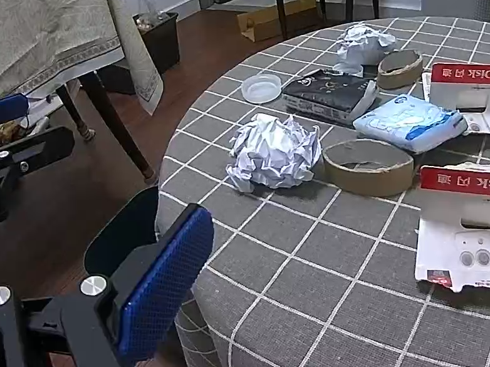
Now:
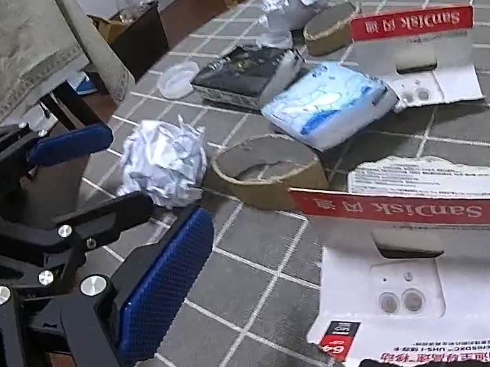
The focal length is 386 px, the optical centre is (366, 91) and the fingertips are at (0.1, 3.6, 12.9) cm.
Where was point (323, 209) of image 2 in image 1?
[440, 183]
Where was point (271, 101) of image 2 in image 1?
[361, 117]
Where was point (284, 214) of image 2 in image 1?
[379, 199]
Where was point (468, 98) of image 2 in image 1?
out of view
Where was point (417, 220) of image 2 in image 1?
out of view
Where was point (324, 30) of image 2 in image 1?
[396, 69]
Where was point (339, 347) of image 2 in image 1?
[443, 280]
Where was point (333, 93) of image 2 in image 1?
[418, 116]
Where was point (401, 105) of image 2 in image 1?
[468, 131]
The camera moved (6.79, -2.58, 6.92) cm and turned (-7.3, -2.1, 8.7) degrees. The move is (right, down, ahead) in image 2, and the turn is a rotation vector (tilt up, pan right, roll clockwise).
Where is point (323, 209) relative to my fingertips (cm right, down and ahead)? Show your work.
Same point in image 1: (440, 183)
Lens distortion: small
Corrected for the turn = (440, 183) rotated by (7.3, 2.1, -8.7) degrees = (462, 120)
Parallax in x = 462 - 323 = 139 px
Pixels from centre = 462 - 366 = 96 px
Depth = (focal length * move right - pixels from centre * move ahead) / parallax = (386 * 6.79 - 96 * 6.92) / 139 = (2620.94 - 664.32) / 139 = 1956.62 / 139 = 14.1 cm
Right of the camera ≈ -1.6 cm
Down from the camera ≈ 4.5 cm
From the fingertips = (right, down, depth) - fingertips = (-1.6, 4.5, 14.1) - (0.1, 3.6, 12.9) = (-1.7, 0.9, 1.2) cm
Between the fingers? maybe
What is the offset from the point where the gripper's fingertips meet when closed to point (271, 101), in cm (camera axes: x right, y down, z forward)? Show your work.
Same point in image 1: (361, 117)
Lens distortion: small
Corrected for the turn = (361, 117) rotated by (7.3, 2.1, -8.7) degrees = (375, 67)
Parallax in x = 375 - 271 = 104 px
Pixels from centre = 375 - 366 = 9 px
Depth = (focal length * move right - pixels from centre * move ahead) / parallax = (386 * 6.79 - 9 * 6.92) / 104 = (2620.94 - 62.28) / 104 = 2558.66 / 104 = 24.6 cm
Right of the camera ≈ -6.2 cm
Down from the camera ≈ 0.7 cm
From the fingertips = (right, down, depth) - fingertips = (-6.2, 0.7, 24.6) - (0.1, 3.6, 12.9) = (-6.3, -2.9, 11.7) cm
Between the fingers? no
